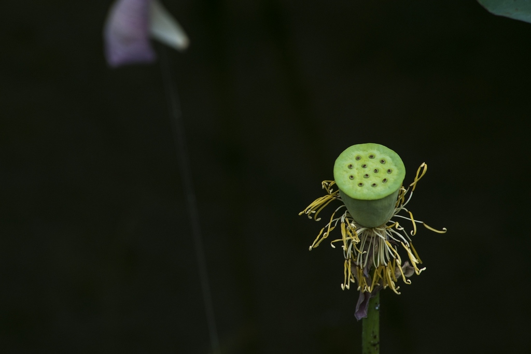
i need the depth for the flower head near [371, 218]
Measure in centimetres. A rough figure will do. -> Depth: 42 cm.
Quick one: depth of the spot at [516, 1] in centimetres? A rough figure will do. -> I'd say 44 cm.
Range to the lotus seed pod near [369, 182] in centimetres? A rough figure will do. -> Depth: 39 cm.
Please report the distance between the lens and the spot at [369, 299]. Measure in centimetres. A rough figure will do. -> The spot at [369, 299] sits about 44 cm away.
